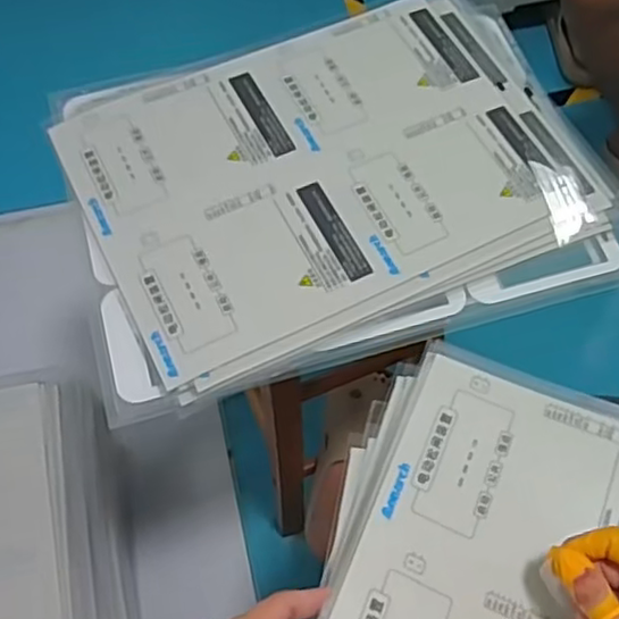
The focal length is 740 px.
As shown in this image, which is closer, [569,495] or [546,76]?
[569,495]

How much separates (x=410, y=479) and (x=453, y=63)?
408mm

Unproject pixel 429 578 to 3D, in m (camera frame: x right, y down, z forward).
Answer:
(0.074, 0.164, 0.436)

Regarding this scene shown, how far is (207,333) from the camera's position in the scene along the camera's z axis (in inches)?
22.43

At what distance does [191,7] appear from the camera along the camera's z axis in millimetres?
2636

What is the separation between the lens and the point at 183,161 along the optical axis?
650mm

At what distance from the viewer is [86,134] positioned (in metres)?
0.67

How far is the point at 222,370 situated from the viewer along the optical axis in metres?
0.55

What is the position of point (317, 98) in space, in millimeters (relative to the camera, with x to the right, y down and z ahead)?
(9, -188, 677)

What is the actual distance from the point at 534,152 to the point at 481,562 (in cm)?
36.4

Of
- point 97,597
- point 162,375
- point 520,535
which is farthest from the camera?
point 97,597

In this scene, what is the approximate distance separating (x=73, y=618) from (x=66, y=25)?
204.5cm

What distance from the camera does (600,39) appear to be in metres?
0.92

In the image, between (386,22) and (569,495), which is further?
(386,22)

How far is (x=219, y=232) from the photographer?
0.61 metres

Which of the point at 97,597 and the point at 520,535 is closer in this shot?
the point at 520,535

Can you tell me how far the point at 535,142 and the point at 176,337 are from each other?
1.153ft

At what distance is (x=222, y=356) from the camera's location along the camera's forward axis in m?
0.56

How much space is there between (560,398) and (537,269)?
0.12m

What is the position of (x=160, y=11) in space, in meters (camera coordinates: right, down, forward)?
(-0.488, -0.993, 2.608)

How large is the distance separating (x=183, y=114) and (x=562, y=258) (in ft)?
1.15

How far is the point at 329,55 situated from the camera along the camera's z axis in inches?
27.56

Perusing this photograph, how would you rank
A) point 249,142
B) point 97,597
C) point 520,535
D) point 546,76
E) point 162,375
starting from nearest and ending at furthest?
point 520,535 → point 162,375 → point 249,142 → point 97,597 → point 546,76
